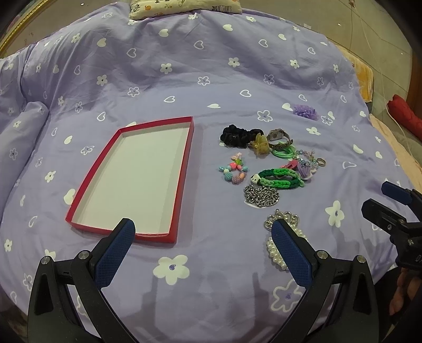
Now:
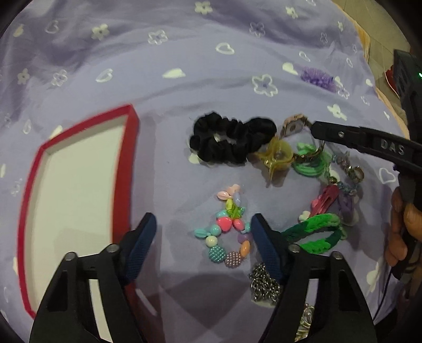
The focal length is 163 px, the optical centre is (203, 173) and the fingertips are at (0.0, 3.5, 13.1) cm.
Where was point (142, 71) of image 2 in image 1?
[194, 101]
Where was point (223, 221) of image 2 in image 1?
[232, 164]
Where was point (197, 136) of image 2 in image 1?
[224, 134]
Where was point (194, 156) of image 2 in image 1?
[222, 143]
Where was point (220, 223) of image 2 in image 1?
[231, 165]
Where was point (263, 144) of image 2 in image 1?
[255, 138]
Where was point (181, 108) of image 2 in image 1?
[217, 123]
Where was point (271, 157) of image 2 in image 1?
[257, 143]
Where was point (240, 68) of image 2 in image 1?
[253, 105]
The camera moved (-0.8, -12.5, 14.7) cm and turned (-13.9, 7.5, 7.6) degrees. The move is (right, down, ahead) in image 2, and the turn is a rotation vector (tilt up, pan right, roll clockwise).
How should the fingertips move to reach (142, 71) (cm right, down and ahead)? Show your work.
Same point in image 1: (194, 101)
Lens distortion: too large to triangulate
Estimated depth ~ 22.6 cm
Right of the camera ~ -10.6 cm
Down from the camera ~ -17.5 cm
Offset = (right, down, depth) - fingertips = (-10.6, -17.5, 22.6) - (0.0, 3.5, 13.1) = (-10.6, -21.0, 9.5) cm
If I closed now, would that point be between the fingertips? no
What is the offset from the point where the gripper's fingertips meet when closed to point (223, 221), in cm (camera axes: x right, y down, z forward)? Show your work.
Same point in image 1: (232, 164)
Lens distortion: small
Corrected for the turn = (232, 164) rotated by (13.9, -7.5, -7.6) degrees = (207, 121)
Shift in y = 121 - 221 = -100 px
Pixels from centre = 121 - 173 = -52 px
Depth = (focal length * move down - pixels from centre * move ahead) / shift = (163 * (-12.5) - (-52) * 14.7) / (-100) = (-2037.5 - (-764.4)) / (-100) = -1273.1 / (-100) = 12.7 cm
Right of the camera = (x - centre x) * depth / focal length = (223 - 203) * 12.7 / 163 = 1.6 cm
Down from the camera = (y - centre y) * depth / focal length = (221 - 173) * 12.7 / 163 = 3.7 cm
Offset = (right, down, depth) - fingertips = (1.6, 3.7, 12.7) - (0.0, 3.5, 13.1) = (1.6, 0.2, -0.4) cm
If I closed now, would that point be between the fingertips? yes
